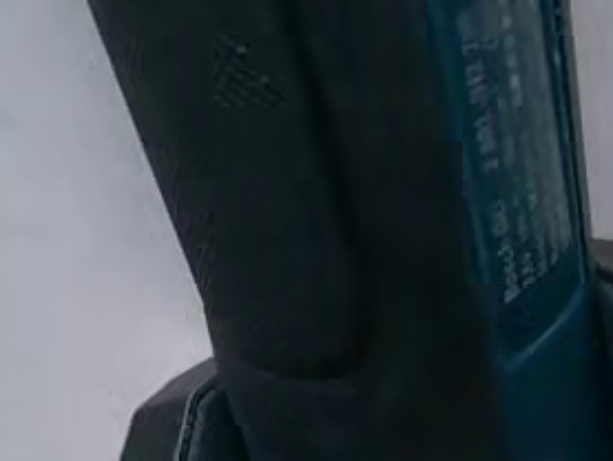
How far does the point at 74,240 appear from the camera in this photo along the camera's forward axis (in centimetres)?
9.3

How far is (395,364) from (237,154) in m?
0.020

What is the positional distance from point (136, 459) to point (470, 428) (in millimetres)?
29

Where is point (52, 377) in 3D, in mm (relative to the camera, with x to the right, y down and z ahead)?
(-30, 18, 104)

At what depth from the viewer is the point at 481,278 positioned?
62mm

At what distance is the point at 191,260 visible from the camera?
7.0 centimetres

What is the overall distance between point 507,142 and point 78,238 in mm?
50

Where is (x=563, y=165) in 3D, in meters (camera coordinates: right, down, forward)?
(0.020, -0.005, 0.066)

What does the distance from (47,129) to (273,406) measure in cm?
3.6

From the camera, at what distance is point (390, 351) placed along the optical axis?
0.212ft

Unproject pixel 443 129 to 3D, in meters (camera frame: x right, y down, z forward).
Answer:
(0.009, -0.007, 0.058)

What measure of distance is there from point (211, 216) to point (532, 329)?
0.026 meters

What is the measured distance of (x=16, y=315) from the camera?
0.328 feet

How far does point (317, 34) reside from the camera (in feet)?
0.183

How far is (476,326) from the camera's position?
0.063m

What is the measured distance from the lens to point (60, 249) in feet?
0.307

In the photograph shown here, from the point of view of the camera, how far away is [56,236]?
9.3 centimetres
